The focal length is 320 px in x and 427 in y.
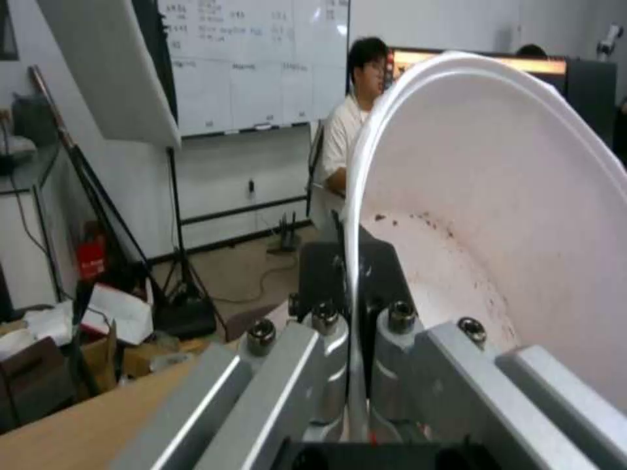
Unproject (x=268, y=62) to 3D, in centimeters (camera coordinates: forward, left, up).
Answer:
(272.6, 38.4, 111.8)

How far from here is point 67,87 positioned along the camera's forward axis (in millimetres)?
2219

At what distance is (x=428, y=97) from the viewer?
0.184 metres

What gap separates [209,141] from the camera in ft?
9.029

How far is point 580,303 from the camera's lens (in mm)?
209

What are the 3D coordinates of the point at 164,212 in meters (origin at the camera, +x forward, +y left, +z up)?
(2.776, 1.295, 0.153)

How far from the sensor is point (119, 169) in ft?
8.257

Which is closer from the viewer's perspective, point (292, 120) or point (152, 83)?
point (152, 83)

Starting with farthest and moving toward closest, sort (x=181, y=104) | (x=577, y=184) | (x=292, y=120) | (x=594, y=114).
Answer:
(x=292, y=120) → (x=181, y=104) → (x=594, y=114) → (x=577, y=184)

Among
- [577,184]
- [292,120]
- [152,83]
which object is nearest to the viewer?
[577,184]

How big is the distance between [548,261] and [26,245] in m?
1.768

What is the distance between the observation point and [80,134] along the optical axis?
2322 millimetres

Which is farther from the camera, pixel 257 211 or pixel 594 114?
pixel 257 211

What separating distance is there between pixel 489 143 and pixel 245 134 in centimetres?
286.6

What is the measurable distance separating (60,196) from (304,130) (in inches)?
79.82

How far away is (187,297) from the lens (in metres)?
2.229

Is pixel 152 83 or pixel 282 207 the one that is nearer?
pixel 152 83

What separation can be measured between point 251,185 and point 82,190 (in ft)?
4.435

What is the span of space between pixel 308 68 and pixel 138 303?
6.827ft

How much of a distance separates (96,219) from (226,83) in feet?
4.271

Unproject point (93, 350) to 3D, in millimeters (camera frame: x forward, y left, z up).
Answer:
(1457, 1015, -398)

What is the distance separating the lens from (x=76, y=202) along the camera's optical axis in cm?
238.4

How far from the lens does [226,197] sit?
2959 mm
